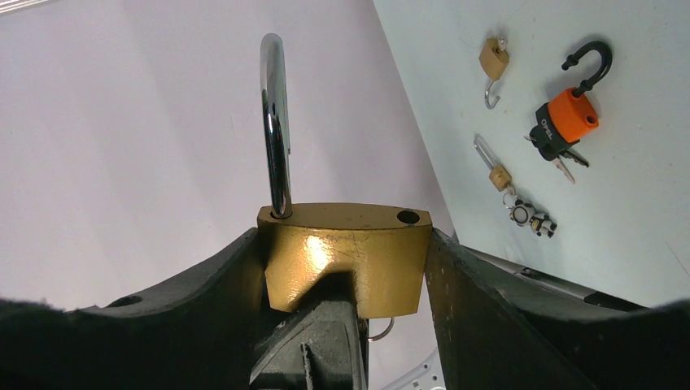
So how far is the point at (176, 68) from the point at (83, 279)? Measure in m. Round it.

0.44 meters.

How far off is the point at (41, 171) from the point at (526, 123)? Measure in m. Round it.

0.80 meters.

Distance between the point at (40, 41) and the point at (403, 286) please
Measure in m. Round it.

0.82 meters.

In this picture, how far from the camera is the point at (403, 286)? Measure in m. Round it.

0.14 meters.

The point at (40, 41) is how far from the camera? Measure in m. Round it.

0.63 meters.

